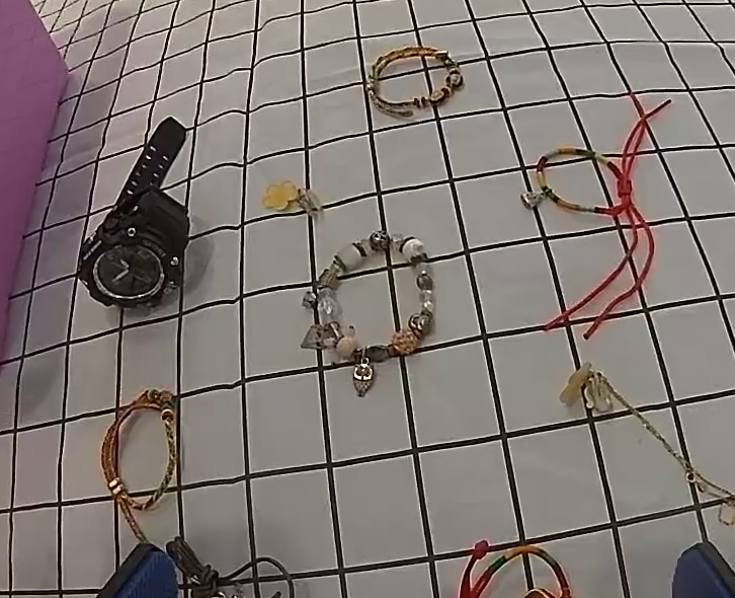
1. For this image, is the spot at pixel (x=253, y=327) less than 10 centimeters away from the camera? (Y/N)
N.
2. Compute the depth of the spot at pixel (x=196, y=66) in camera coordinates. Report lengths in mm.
The camera is 422 millimeters from the spot at pixel (x=196, y=66).
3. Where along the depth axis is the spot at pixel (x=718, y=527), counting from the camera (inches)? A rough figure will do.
8 inches or so.
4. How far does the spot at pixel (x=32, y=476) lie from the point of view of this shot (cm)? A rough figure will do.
Roughly 30 centimeters.
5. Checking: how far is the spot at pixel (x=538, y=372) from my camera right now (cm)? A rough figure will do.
26 centimeters.
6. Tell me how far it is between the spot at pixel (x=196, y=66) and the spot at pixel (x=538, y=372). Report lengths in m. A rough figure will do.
~0.33 meters
